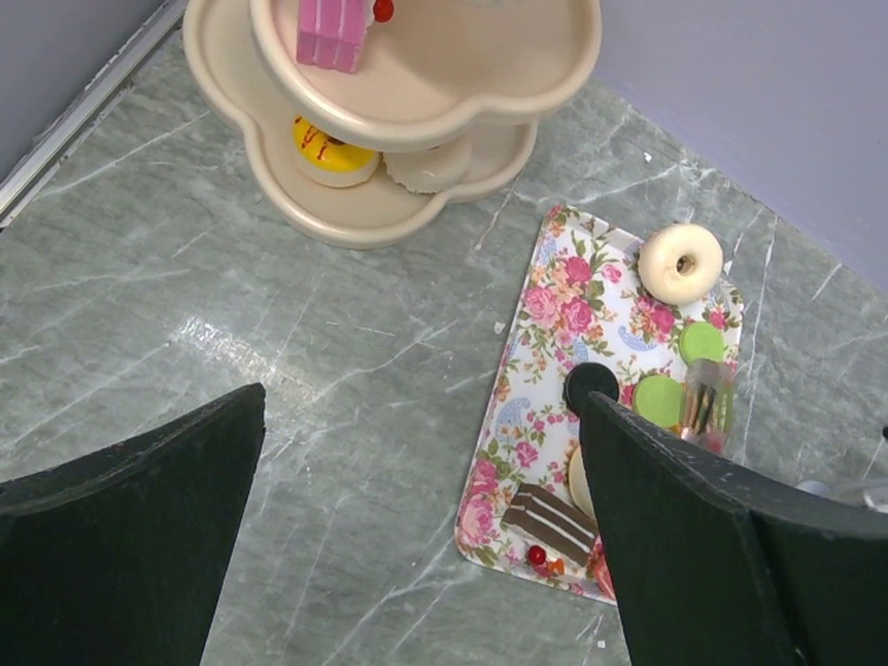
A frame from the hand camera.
Along the tool's pointing axis, how far past the tip is the floral tray seen at [584, 305]?
A) 235 mm
B) 67 mm
C) 126 mm
D) 36 mm
Answer: A
Is the doughnut seen at [680, 260] to the gripper's left or to its right?
A) left
B) right
Answer: B
Operator question: is the chocolate slice seen at [557, 523] to the gripper's left in this view?
A) No
B) Yes
Answer: A
Robot, is the pink cake seen at [335, 27] under 100 mm from your finger tips?
A) Yes
B) No
Answer: B
Along the tool's pointing axis, how far past the tip is the doughnut seen at [680, 260]?
A) 271 mm
B) 160 mm
Answer: A
What's the approach-axis offset to the chocolate slice seen at [557, 523] from the fingertips?
A) 92 mm
B) 65 mm
Answer: B
What lateral correction lines the TCP up with the floral tray seen at [584, 305]?
A) 124 mm left
B) 124 mm right
Answer: B
